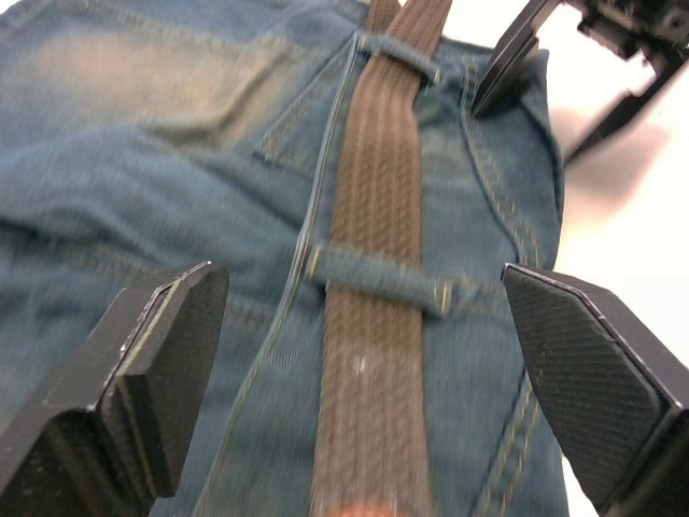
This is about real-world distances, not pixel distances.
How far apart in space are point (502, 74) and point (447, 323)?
0.152 metres

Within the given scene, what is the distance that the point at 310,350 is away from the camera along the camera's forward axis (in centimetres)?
16.9

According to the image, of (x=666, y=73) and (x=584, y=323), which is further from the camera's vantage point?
(x=666, y=73)

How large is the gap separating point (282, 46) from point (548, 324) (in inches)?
9.64

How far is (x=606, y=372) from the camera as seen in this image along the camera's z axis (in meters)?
0.066

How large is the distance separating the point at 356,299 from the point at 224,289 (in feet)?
0.274

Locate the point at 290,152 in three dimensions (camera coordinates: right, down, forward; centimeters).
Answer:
(-2.8, -5.5, 22.1)

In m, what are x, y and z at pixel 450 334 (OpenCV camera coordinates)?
(0.045, 0.033, 0.182)

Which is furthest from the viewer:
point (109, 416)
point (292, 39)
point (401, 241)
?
point (292, 39)

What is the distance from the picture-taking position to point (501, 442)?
0.161 meters

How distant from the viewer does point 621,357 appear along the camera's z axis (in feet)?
0.207

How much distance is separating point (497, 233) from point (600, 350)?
6.15 inches

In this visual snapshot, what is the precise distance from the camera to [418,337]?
0.174 meters

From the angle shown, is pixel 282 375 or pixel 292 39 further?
pixel 292 39

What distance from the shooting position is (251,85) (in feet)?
0.788

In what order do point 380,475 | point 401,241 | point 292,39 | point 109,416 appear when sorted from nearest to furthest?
point 109,416 < point 380,475 < point 401,241 < point 292,39

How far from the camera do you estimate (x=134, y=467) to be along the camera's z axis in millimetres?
61

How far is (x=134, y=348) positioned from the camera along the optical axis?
0.061 metres

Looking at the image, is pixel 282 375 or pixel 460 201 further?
pixel 460 201

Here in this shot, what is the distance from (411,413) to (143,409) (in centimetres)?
11.6

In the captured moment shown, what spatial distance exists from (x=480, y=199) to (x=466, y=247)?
34mm

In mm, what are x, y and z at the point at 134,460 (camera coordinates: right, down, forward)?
(-31, 29, 61)

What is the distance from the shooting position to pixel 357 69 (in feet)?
0.847
